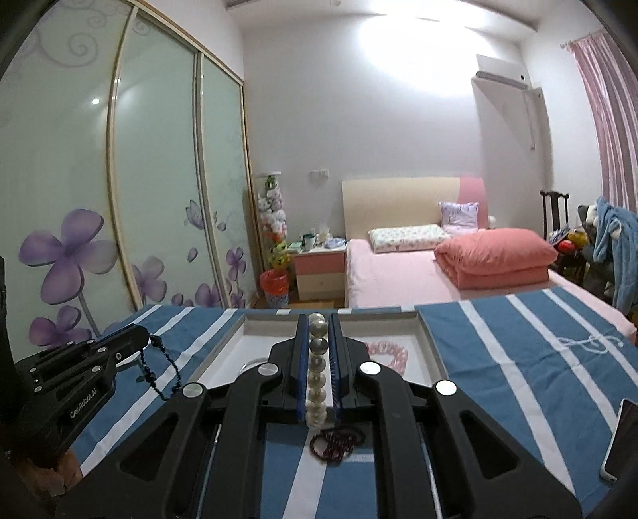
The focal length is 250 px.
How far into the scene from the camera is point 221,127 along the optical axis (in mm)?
1717

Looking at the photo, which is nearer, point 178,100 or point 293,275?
point 178,100

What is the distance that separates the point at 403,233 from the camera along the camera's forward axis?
1.980 m

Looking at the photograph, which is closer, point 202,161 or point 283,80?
point 202,161

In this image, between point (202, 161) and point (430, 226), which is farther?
point (430, 226)

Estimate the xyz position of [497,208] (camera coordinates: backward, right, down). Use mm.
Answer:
(-2088, 1914, -543)

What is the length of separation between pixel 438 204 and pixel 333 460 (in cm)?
233.9

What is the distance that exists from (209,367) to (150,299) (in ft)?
3.126

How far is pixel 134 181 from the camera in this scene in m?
0.897

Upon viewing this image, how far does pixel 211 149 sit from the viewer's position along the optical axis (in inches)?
62.32

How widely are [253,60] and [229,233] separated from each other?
1.966 meters

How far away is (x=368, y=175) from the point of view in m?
2.203

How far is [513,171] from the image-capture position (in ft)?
6.404

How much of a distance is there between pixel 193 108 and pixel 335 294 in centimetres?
190.9

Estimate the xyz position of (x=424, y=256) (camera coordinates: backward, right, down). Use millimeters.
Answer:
(-1675, 764, -21)

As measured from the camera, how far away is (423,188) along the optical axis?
2103 millimetres

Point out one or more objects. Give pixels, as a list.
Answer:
- dark bead string (160, 369)

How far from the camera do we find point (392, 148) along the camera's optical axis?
2.104m
